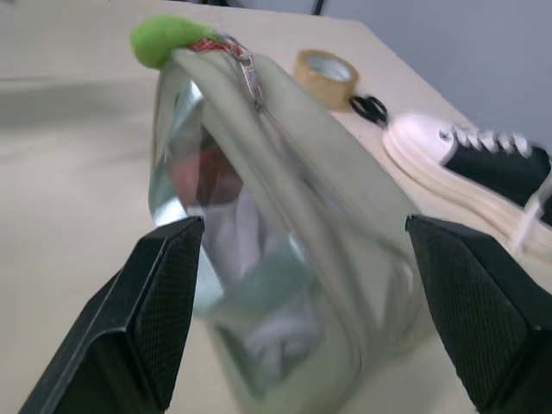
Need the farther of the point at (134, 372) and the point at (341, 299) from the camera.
the point at (341, 299)

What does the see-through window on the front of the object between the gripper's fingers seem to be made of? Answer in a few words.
Clear plastic

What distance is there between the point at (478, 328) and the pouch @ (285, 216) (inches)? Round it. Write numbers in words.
four inches

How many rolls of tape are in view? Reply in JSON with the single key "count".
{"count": 1}

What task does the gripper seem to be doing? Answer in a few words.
Reaching to grasp a bag

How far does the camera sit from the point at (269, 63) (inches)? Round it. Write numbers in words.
nine inches

